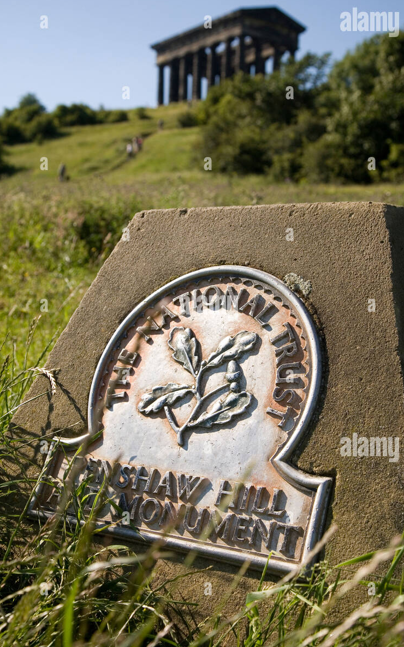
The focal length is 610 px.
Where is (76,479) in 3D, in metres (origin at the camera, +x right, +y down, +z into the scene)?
(-0.49, 0.62, 2.38)

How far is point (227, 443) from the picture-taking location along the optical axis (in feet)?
7.14

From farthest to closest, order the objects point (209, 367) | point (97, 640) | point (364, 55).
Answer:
point (364, 55) > point (209, 367) > point (97, 640)

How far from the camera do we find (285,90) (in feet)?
98.2

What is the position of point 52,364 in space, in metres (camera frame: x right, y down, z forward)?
(-0.67, 0.19, 2.71)

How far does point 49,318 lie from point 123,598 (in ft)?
9.71

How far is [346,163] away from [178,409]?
2303 cm

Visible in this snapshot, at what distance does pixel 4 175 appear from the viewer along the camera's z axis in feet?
107

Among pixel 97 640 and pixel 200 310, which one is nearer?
pixel 97 640

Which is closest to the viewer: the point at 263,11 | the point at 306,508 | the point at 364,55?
the point at 306,508

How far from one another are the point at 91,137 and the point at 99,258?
4229 centimetres

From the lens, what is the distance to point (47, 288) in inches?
208

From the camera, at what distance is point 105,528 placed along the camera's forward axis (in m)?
2.15

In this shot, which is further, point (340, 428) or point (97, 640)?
point (340, 428)

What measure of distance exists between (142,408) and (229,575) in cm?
72

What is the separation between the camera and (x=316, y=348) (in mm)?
2145

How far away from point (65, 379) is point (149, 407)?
0.48 metres

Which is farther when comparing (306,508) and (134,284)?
(134,284)

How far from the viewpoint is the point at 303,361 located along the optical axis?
7.13 feet

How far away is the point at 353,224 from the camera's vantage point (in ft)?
7.44

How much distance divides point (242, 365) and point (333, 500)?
595 mm

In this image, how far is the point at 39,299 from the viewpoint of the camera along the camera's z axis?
16.3ft

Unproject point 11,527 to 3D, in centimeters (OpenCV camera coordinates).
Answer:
(-73, 78, 232)
